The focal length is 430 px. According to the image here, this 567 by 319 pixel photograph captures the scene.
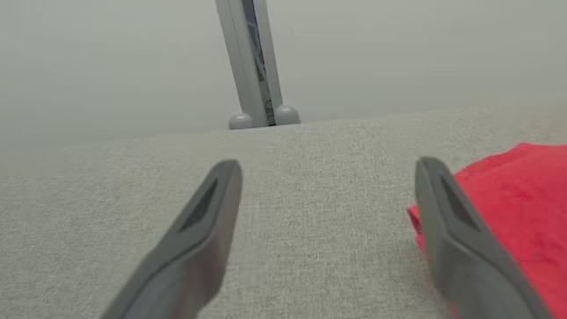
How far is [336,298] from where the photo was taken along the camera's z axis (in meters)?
0.217

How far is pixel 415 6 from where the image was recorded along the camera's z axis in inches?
23.63

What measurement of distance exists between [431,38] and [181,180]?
461 mm

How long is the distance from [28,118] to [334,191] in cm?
65.7

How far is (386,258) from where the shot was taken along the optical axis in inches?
9.18

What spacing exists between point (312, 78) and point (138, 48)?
271 millimetres

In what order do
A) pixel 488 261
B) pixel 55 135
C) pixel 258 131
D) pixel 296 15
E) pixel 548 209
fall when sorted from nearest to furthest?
1. pixel 488 261
2. pixel 548 209
3. pixel 258 131
4. pixel 296 15
5. pixel 55 135

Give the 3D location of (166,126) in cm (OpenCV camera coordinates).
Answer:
(-19.6, -5.7, 74.0)

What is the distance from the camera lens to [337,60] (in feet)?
2.169

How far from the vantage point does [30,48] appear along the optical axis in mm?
680

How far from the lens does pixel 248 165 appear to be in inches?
13.43

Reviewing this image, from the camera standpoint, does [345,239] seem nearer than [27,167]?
Yes

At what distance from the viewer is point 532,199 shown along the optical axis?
0.184 metres

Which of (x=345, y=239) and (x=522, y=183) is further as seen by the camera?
(x=345, y=239)

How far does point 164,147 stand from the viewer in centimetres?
39.1

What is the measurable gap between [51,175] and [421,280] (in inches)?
12.12

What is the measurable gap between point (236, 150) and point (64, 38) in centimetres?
45.4

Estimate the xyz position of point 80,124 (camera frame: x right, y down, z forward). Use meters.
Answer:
(-0.342, -0.060, 0.750)

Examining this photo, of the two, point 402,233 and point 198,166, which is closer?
point 402,233

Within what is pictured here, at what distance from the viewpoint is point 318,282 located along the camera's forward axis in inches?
8.90

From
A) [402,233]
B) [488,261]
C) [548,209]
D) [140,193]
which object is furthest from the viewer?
[140,193]

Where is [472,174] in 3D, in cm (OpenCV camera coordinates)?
(9.6, 0.8, 21.2)

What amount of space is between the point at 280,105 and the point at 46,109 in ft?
1.263
